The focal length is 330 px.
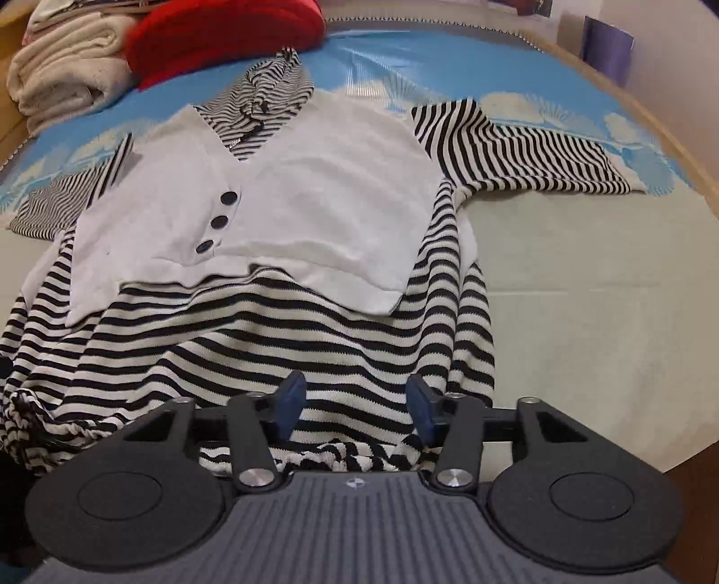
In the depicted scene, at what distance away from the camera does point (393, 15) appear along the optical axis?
99.4 centimetres

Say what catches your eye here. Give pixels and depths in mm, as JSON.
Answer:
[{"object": "red garment", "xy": [224, 31], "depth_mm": 642}, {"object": "bed", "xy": [584, 278], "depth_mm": 289}, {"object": "white panel", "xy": [314, 188], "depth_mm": 372}]

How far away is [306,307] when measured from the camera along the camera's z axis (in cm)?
26.8

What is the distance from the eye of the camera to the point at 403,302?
27.6cm

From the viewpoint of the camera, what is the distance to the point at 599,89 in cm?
64.2

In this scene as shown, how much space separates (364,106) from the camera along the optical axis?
47.8 centimetres

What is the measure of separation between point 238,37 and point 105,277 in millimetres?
790

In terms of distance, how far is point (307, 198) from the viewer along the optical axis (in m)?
0.361

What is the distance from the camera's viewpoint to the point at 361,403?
226mm

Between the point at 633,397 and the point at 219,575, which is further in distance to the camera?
the point at 633,397

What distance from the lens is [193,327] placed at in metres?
0.255

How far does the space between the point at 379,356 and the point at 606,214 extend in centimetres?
36.3

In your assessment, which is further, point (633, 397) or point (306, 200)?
point (306, 200)

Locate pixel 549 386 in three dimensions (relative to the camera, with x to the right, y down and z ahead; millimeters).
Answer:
(152, 68, 231)

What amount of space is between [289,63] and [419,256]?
649 mm

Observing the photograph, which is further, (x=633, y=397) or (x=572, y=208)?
(x=572, y=208)

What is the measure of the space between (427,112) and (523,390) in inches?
16.16

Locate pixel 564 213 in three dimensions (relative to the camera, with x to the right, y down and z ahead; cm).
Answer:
(25.2, -10.7, 34.5)
